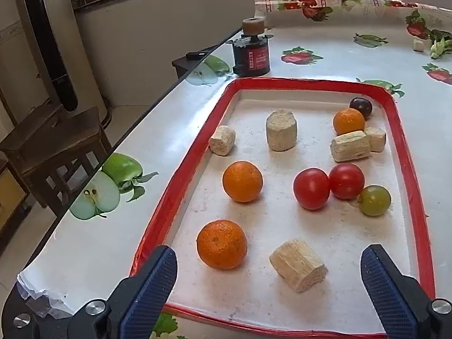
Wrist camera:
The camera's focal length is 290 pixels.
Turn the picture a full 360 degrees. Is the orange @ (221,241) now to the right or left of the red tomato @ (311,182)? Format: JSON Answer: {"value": "left"}
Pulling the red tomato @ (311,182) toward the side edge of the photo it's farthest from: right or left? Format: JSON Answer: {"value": "left"}
